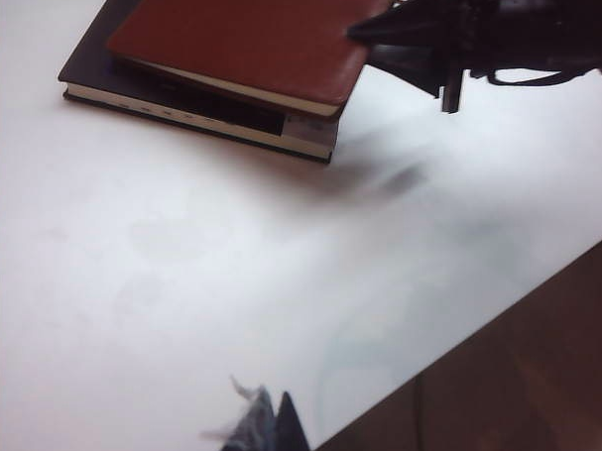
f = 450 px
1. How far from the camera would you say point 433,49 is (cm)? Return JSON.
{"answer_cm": 36.0}
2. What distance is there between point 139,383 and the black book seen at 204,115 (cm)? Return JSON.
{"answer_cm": 22.8}
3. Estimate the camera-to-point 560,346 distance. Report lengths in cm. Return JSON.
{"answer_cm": 126.7}
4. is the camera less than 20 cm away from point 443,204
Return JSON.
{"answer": false}
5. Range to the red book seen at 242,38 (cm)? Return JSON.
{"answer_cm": 39.0}
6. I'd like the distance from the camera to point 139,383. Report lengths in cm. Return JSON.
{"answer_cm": 30.5}
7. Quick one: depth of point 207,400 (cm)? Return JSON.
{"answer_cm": 30.7}
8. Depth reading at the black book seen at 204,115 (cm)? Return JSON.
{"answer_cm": 40.6}
